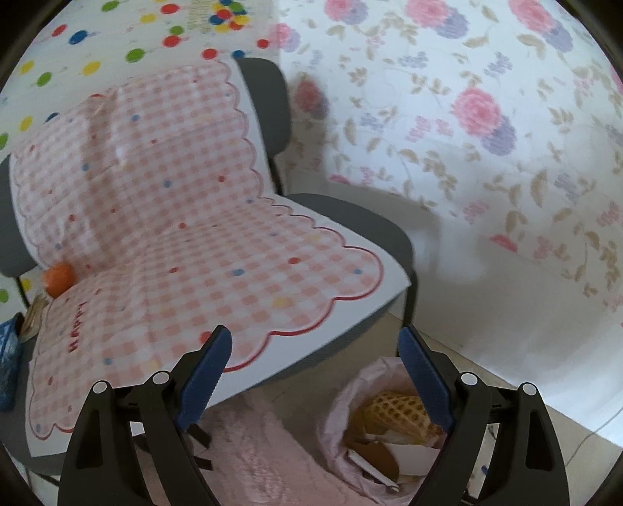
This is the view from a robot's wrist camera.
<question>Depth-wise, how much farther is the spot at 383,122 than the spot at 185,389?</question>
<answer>442 millimetres</answer>
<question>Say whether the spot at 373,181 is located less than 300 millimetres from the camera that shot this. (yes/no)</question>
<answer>No</answer>
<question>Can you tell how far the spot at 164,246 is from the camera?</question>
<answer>366 millimetres</answer>
